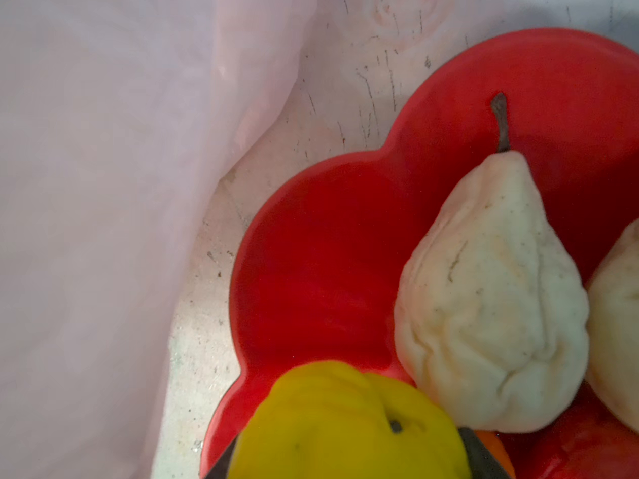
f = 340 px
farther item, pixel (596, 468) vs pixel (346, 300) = Pixel (346, 300)
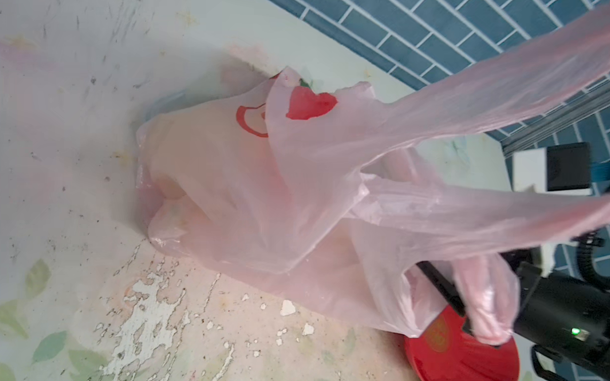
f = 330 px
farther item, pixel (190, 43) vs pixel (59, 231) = Pixel (190, 43)
